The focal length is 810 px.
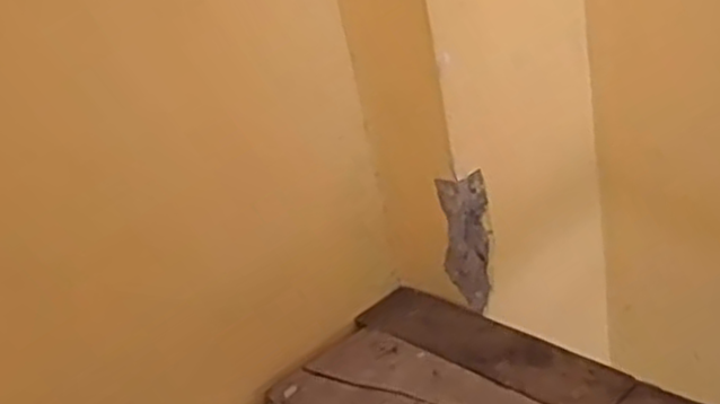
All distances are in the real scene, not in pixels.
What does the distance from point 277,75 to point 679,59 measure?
0.399 metres

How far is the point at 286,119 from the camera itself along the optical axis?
2.637ft

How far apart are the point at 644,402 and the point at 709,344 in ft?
0.879

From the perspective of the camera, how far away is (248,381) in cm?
79.2

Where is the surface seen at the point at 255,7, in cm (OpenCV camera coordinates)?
(-8.4, -17.0, 76.9)

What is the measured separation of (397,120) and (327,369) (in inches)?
9.90

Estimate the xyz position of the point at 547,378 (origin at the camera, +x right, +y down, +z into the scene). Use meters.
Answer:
(0.166, 0.156, 0.692)

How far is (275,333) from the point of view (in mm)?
813

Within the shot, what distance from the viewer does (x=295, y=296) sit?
82.5cm

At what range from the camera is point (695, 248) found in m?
0.843

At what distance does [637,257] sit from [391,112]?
0.332m

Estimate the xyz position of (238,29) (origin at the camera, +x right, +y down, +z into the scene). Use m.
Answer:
(-0.098, -0.150, 0.770)

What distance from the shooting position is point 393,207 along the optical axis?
855 millimetres

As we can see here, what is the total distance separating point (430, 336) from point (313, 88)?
10.36 inches

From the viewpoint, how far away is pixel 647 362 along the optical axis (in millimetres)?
906

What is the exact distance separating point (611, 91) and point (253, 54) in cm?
37.0

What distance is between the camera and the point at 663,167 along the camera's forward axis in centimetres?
84.3

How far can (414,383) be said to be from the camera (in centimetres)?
73.2
